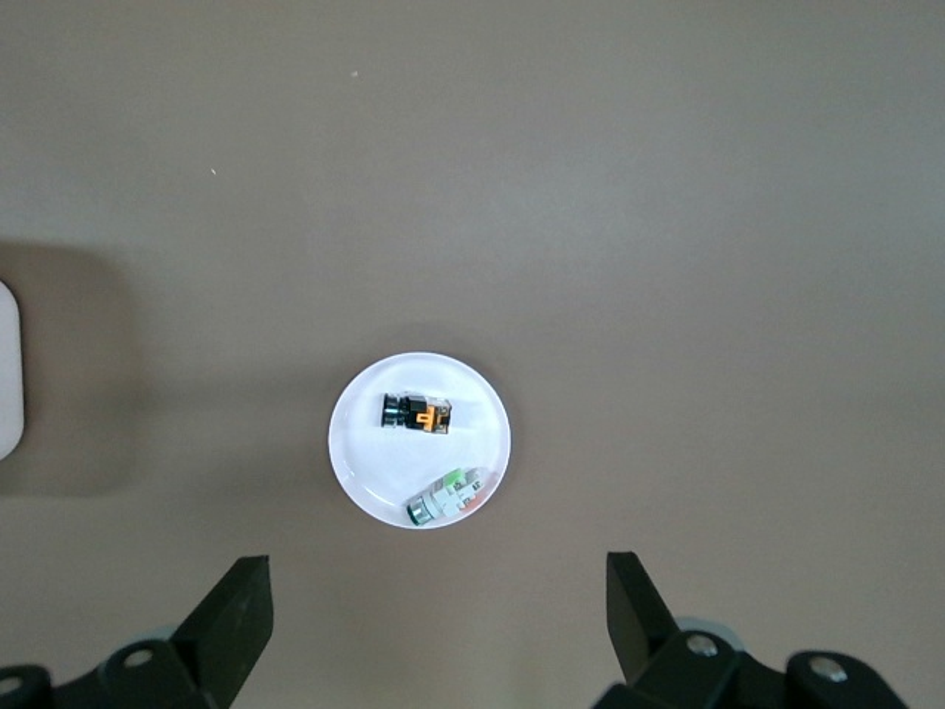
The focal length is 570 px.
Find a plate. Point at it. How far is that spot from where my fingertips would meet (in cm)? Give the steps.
Where the fingertips would meet: at (438, 565), depth ≈ 16.4 cm
Plate: at (386, 466), depth ≈ 59.8 cm
Ahead = object depth - fingertip depth = 59.8 - 16.4 = 43.4 cm
Right of the fingertips ≈ -8.3 cm
Down from the fingertips ≈ 5.4 cm
Total distance = √(ahead² + right² + down²) = √(43.4² + (-8.3)² + 5.4²) = 44.5 cm
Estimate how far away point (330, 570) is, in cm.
61.4
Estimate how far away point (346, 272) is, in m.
0.574
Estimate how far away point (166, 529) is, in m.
0.601
